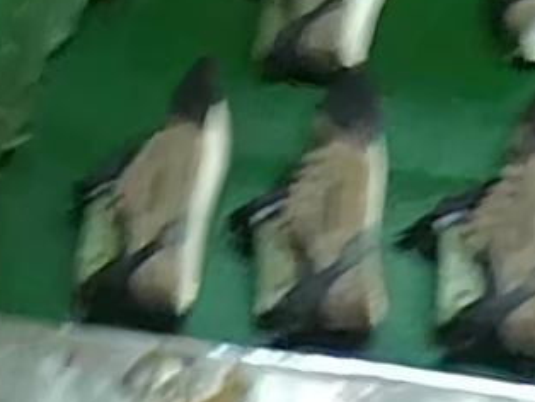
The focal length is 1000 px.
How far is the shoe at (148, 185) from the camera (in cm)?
98.4
